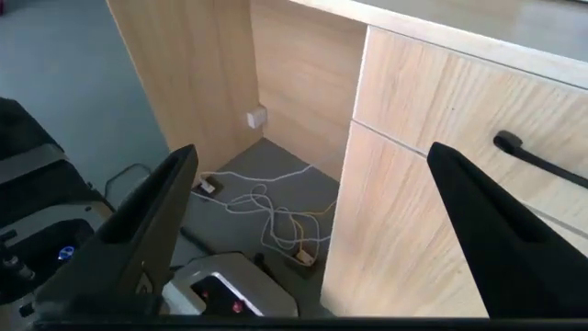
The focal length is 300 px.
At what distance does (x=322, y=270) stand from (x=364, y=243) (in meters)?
0.58

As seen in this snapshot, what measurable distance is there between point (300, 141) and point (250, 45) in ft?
1.55

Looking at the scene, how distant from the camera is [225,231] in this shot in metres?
1.28

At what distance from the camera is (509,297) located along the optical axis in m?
0.08

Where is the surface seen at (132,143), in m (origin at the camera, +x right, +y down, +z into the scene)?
(-0.826, -0.119, 1.531)

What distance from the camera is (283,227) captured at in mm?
1267

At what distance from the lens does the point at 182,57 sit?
1026 mm

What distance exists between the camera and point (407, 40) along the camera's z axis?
30.1cm

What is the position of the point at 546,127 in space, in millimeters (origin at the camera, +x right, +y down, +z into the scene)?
(227, -36, 269)

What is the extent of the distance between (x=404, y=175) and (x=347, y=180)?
11.4 cm

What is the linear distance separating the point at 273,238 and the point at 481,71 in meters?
1.07

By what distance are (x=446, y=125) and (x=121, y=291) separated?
0.34 m

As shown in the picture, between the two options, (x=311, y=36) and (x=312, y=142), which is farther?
(x=312, y=142)

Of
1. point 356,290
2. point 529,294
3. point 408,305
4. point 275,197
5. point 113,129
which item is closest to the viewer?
point 529,294

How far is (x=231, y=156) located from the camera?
1.50 meters

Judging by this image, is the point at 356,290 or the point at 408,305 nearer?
the point at 408,305

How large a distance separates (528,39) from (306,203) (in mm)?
1111

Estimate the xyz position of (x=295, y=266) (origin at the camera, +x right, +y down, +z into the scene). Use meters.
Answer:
(0.005, 0.383, 1.164)

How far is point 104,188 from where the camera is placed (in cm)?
137.0

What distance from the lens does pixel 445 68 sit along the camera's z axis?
0.29 metres

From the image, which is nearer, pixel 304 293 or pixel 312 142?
pixel 304 293

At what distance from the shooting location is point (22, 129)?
46.6 cm

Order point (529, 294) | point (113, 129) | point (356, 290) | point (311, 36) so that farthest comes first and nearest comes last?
point (113, 129)
point (311, 36)
point (356, 290)
point (529, 294)
